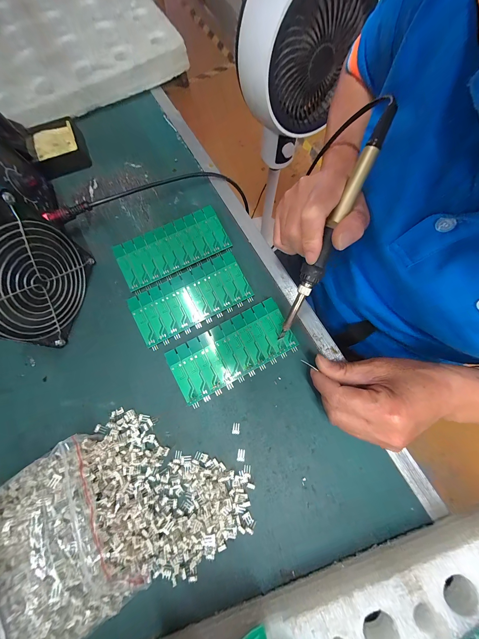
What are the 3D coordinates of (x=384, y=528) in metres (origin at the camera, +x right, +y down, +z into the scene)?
(0.138, 0.199, 0.219)

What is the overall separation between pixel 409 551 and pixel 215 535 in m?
0.169

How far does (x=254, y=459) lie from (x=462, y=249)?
26.1 cm

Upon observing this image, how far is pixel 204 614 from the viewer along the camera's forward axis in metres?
0.206

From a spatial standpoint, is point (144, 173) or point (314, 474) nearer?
point (314, 474)

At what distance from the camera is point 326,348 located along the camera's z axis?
0.263m

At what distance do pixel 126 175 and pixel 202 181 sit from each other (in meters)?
0.112

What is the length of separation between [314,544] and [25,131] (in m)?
0.600

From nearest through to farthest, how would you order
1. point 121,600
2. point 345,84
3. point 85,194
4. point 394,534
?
point 121,600 < point 394,534 < point 345,84 < point 85,194

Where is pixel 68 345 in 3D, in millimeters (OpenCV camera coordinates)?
(-201, 30, 269)

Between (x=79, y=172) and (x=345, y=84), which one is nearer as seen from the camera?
(x=345, y=84)

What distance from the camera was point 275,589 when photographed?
0.207m

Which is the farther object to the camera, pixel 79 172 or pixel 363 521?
pixel 79 172

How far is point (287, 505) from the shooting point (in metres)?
0.225

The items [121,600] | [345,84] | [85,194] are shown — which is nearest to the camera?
[121,600]

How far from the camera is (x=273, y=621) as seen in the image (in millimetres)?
180

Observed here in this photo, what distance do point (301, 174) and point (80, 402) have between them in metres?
1.486

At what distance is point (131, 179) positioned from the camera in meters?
0.330

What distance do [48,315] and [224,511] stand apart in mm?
263

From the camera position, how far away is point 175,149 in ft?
1.121

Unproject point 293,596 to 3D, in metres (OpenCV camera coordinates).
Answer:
(0.046, 0.234, 0.194)

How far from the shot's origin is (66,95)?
323 mm

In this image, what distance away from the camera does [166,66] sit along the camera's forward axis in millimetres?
348
